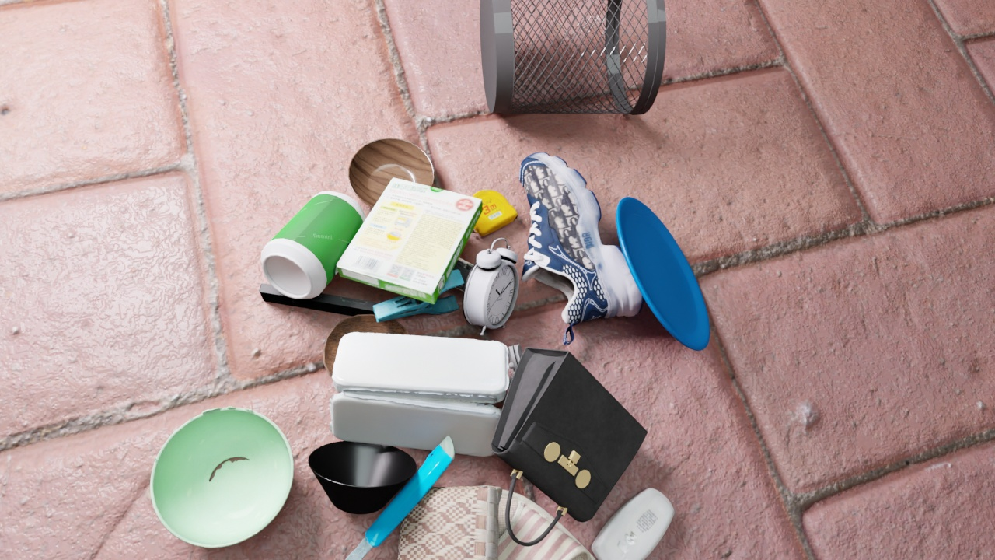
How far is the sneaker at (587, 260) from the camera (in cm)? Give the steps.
Opposite edges: (529, 155), (608, 318)
Actual size parallel to the image plane ≈ 24.9 cm
Size in pixels = sqrt((608 - 529)^2 + (318 - 155)^2) = 181 px
Focal length ≈ 710 px
Distance = focal length * actual size / size in pixels = 710 * 24.9 / 181 = 97.7 cm
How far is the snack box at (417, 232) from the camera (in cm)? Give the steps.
Opposite edges: (437, 188), (383, 290)
Actual size parallel to the image plane ≈ 14.8 cm
Size in pixels = sqrt((437 - 383)^2 + (290 - 188)^2) = 115 px
Distance = focal length * actual size / size in pixels = 710 * 14.8 / 115 = 91.4 cm
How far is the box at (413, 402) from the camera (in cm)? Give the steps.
Opposite edges: (332, 376), (505, 396)
Actual size parallel to the image plane ≈ 21.3 cm
Size in pixels = sqrt((505 - 332)^2 + (396 - 376)^2) = 174 px
Distance = focal length * actual size / size in pixels = 710 * 21.3 / 174 = 86.9 cm
